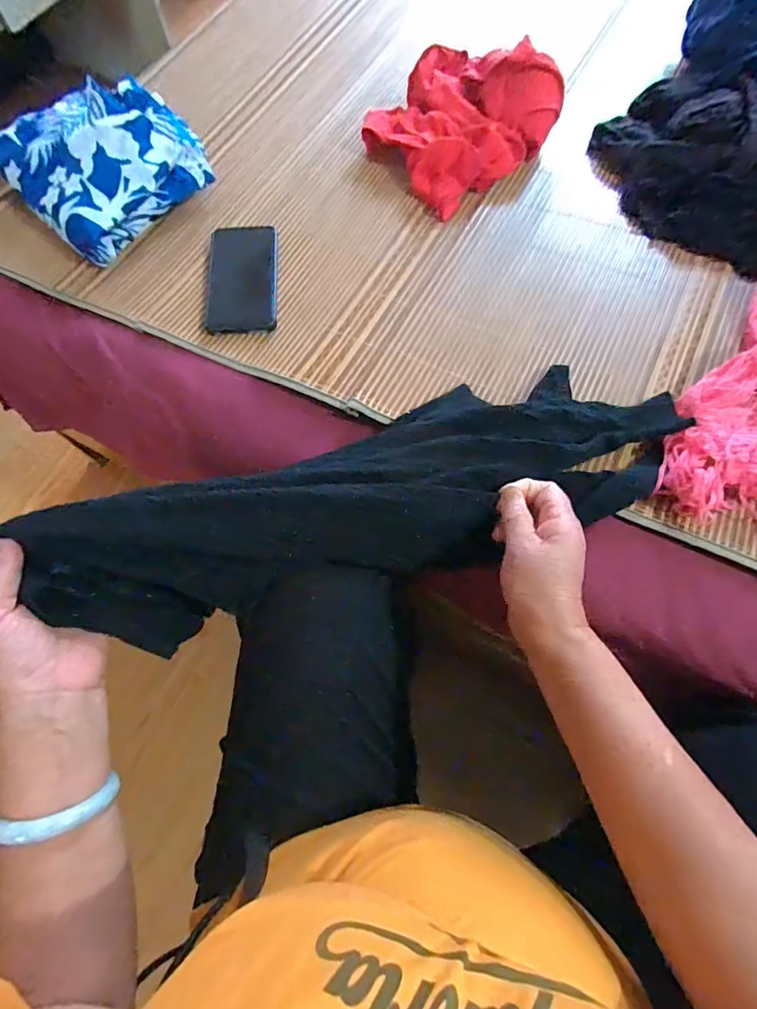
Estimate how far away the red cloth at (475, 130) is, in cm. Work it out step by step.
Opposite edges: (549, 56), (414, 196)
Real size across the line of sight: about 24.5 cm
Size in the image = sqrt((549 - 414)^2 + (196 - 56)^2) = 194 px
Focal length: about 470 px
Depth = focal length * real size / size in the image = 470 * 24.5 / 194 = 59.4 cm
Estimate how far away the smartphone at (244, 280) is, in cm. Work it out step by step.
Opposite edges: (240, 226), (240, 333)
Real size across the line of sight: about 12.3 cm
Size in the image = 333 - 226 = 107 px
Depth = focal length * real size / size in the image = 470 * 12.3 / 107 = 54.0 cm
